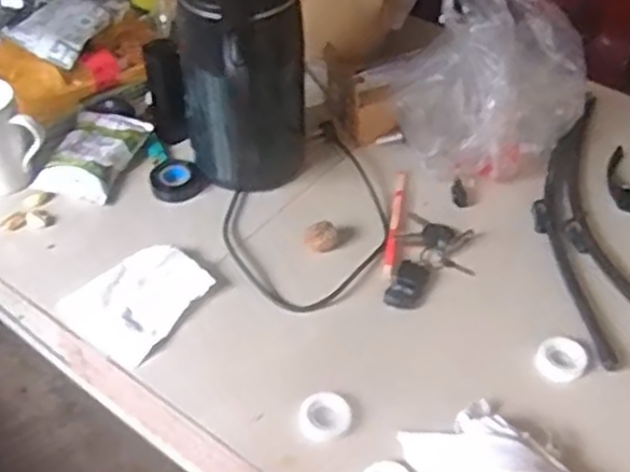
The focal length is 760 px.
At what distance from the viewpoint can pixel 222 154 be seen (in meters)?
0.958

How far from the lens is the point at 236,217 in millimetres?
926

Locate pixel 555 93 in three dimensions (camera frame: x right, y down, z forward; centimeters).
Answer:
(29.9, -17.8, 93.5)

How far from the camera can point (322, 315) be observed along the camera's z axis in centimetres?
81.2

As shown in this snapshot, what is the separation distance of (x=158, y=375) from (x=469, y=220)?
40.6cm

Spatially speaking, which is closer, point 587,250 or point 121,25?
point 587,250

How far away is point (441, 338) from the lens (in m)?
0.779

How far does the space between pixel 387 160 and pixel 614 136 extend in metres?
0.304

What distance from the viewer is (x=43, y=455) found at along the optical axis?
118.0 cm

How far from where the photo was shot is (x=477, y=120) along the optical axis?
0.928 metres

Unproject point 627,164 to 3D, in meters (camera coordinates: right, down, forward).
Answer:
(0.400, -0.092, 0.959)

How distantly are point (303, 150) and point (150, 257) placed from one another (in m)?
0.242

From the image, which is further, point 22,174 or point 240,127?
point 22,174

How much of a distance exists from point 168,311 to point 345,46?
490 millimetres

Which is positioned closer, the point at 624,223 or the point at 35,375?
the point at 624,223

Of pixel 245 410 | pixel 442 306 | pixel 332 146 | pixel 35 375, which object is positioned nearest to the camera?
pixel 245 410

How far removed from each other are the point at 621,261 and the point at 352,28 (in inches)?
19.26

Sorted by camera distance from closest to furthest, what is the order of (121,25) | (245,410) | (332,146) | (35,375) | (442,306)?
(245,410) < (442,306) < (332,146) < (121,25) < (35,375)

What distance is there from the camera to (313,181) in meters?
0.967

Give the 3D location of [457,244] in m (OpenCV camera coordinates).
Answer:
(0.166, 0.009, 0.876)

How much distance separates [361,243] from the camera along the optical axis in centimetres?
88.4

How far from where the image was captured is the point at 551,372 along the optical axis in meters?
0.750

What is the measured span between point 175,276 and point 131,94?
35.4cm
